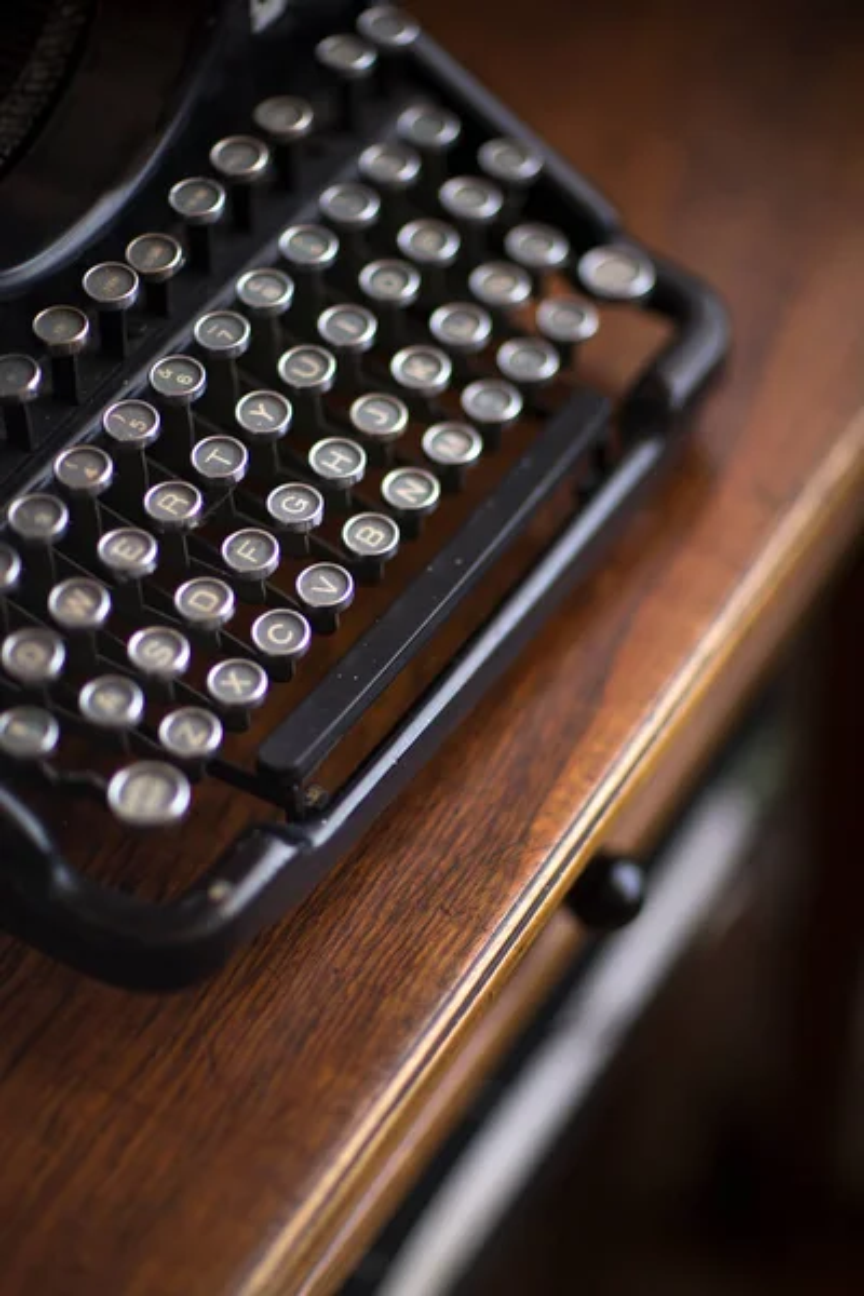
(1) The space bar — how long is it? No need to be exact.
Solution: 13 cm
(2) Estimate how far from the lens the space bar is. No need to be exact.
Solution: 74 cm
